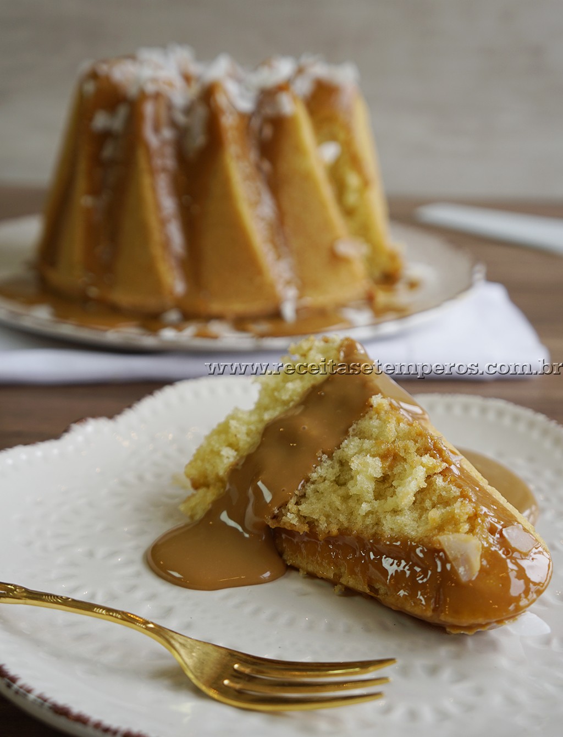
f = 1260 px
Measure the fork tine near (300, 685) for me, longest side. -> roughly 39mm
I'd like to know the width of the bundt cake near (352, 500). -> roughly 57mm
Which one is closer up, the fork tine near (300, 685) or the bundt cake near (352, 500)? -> the fork tine
